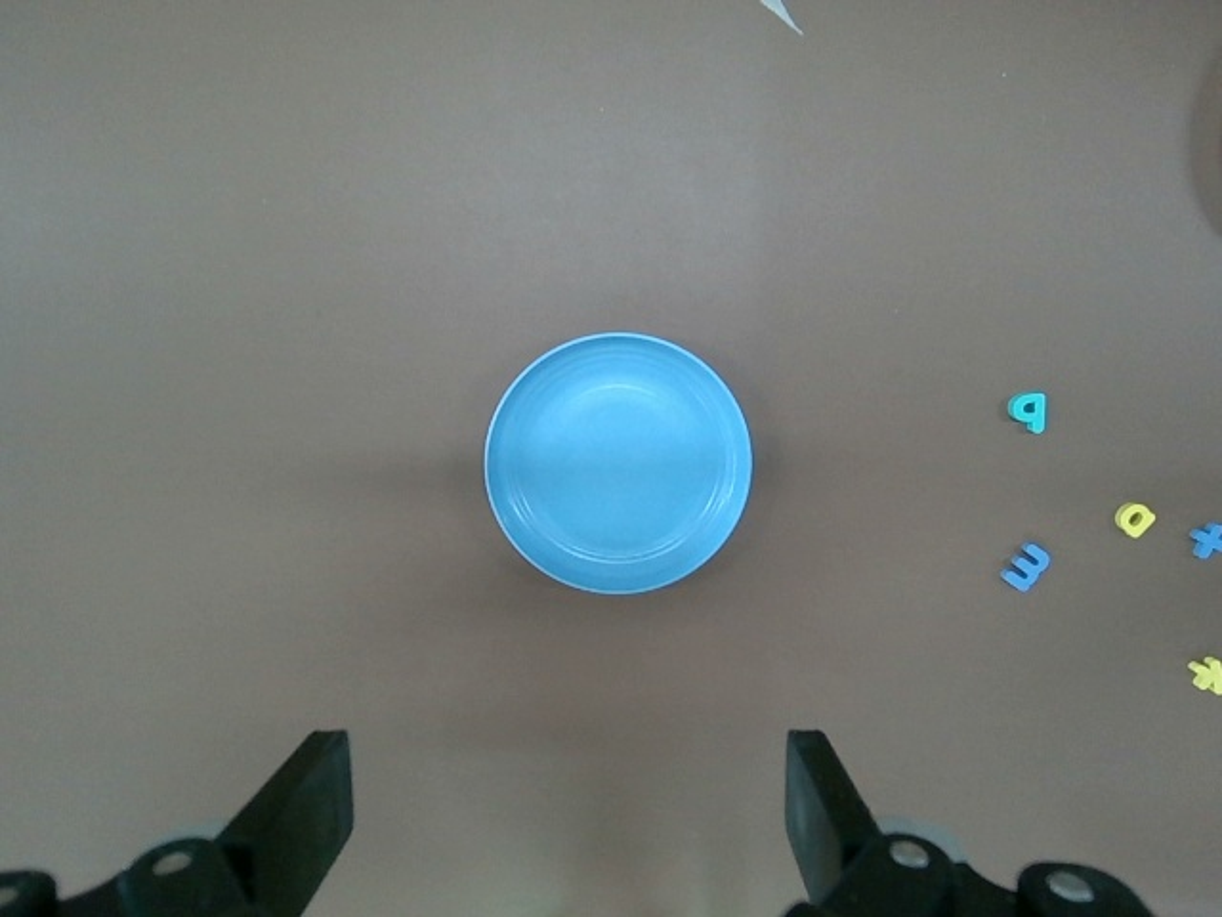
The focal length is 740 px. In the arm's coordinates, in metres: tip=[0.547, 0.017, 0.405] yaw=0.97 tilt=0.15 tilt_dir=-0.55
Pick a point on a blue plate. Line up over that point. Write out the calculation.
Blue plate: pixel (617, 453)
Where the gripper would land: (598, 420)
Error right in the picture ~ 0.014 m
Error up in the picture ~ -0.026 m
Picture right, in the arm's axes = (cos(yaw), sin(yaw)) = (cos(0.97), sin(0.97)) = (0.565, 0.825)
Picture up, in the arm's axes = (-sin(yaw), cos(yaw)) = (-0.825, 0.565)
Move = error right * picture right + error up * picture up = 0.014 * (0.565, 0.825) + (-0.026) * (-0.825, 0.565) = (0.029, -0.003) m
Goal = tip + move = (0.547, 0.017) + (0.029, -0.003) = (0.576, 0.014) m
Length of the move = sqrt(0.029**2 + (-0.003)**2) = 0.029 m
Already lined up (within 0.02 m)? 0.029 >= 0.02, so no
